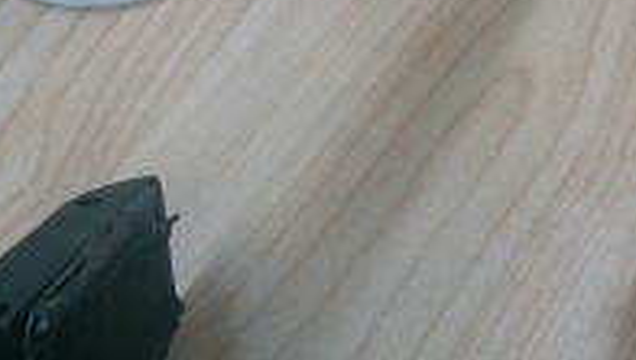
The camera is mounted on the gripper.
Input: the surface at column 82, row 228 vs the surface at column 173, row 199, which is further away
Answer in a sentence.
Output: I'd go with the surface at column 173, row 199.
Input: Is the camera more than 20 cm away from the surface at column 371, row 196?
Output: no
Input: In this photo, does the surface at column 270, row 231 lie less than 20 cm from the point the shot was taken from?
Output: yes
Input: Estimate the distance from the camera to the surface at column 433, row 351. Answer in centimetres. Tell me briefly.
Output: Approximately 9.7 cm.
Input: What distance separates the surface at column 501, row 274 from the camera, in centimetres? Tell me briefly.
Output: Depth: 10.2 cm.
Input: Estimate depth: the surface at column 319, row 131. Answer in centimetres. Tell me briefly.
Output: About 11.6 cm.
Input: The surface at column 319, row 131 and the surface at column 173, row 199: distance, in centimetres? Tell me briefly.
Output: 2.6 cm or so.
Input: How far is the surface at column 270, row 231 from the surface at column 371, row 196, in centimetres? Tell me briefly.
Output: Estimated: 1.6 cm.
